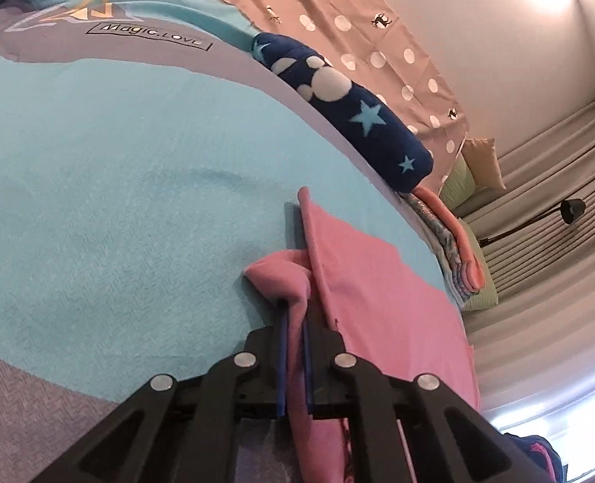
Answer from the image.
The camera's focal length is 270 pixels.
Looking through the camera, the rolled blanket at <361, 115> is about 37.0 cm away.
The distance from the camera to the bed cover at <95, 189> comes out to 9.6 cm.
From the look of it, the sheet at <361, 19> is 73.5 cm from the camera.
